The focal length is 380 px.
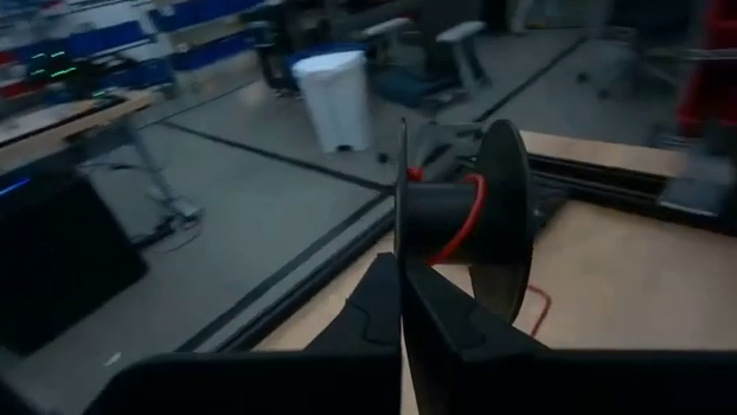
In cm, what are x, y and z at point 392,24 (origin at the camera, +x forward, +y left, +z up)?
(226.8, -14.4, 108.6)

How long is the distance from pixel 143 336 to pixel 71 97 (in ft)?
4.71

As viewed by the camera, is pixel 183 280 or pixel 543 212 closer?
pixel 543 212

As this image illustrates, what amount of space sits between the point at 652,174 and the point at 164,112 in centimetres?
476.3

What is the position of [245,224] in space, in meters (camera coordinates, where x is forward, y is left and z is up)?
(2.171, 0.694, -0.098)

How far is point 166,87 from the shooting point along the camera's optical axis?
14.346 ft

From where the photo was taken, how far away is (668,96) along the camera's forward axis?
2401 millimetres

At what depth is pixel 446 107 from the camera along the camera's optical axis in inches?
79.18

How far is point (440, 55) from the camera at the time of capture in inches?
79.94

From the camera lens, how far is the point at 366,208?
2061 millimetres

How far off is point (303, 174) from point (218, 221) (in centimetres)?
61.2

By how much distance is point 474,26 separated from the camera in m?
1.73

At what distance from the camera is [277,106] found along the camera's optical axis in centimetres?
392.5

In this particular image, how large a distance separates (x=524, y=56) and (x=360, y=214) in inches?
107.25

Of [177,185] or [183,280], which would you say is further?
[177,185]

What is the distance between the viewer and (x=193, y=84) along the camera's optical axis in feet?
14.88

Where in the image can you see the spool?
(402, 217)
